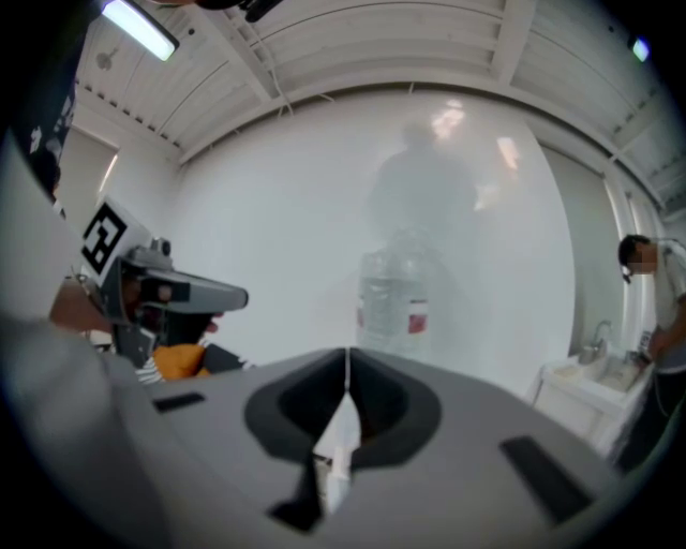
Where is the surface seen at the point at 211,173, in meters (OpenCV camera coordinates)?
(-1.474, -1.086, 1.324)

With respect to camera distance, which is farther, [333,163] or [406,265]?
[333,163]

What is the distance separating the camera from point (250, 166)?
43.80 inches

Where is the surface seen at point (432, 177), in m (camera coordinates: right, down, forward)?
(0.458, -0.489, 0.714)

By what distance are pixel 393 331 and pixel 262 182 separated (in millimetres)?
1263

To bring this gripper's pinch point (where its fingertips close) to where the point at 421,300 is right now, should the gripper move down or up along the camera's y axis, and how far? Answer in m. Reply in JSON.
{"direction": "down", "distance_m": 0.036}

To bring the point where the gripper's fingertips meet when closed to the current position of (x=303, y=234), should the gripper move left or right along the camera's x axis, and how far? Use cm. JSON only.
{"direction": "left", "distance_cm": 21.7}

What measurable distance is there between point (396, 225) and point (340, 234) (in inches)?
10.89

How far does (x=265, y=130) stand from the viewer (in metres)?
1.170

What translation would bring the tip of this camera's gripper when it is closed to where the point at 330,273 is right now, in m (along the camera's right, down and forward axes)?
(-0.062, -0.039, 0.680)

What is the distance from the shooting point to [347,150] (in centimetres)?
87.0

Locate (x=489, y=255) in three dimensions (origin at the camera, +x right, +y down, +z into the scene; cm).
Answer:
(66.9, -7.1, 59.9)

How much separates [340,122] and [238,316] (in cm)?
152.9

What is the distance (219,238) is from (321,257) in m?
0.935

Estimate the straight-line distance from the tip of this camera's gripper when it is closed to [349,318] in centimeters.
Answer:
65.0

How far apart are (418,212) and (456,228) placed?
194 mm

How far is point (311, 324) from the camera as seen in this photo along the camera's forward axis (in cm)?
78.0

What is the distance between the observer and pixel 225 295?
13.2 cm

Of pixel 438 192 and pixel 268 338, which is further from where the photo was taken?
pixel 268 338

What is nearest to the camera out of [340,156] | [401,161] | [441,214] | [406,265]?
[406,265]

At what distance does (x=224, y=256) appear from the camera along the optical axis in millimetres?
1029

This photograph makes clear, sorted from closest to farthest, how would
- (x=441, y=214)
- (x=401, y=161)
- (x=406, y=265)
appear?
(x=406, y=265), (x=441, y=214), (x=401, y=161)

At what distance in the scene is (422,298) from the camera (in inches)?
17.81

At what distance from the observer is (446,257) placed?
0.654m

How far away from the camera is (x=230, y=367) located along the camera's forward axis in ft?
2.661

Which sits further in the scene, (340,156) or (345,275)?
(340,156)

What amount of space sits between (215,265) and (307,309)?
2.850 ft
